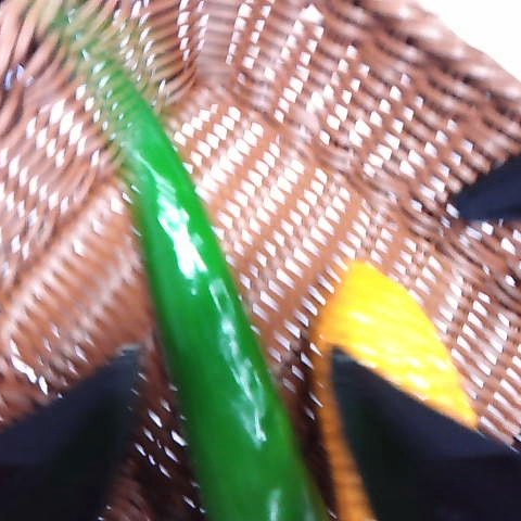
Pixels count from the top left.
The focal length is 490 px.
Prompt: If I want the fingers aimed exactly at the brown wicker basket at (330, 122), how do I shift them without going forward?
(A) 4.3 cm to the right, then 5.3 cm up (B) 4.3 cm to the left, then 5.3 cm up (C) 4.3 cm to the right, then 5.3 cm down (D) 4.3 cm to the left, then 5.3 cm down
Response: A

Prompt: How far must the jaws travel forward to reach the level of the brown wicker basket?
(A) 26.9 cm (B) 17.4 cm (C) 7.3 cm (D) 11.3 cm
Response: D

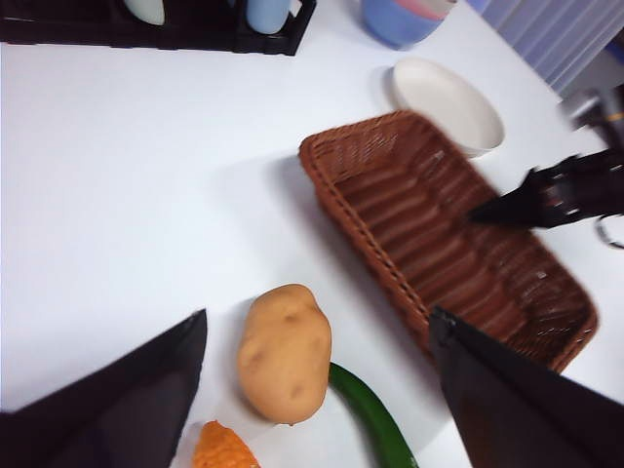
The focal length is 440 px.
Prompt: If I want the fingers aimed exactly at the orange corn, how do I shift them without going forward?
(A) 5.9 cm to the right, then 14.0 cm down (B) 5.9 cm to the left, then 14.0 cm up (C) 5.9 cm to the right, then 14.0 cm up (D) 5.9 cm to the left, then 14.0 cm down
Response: D

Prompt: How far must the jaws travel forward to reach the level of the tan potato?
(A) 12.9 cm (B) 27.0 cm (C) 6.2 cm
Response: A

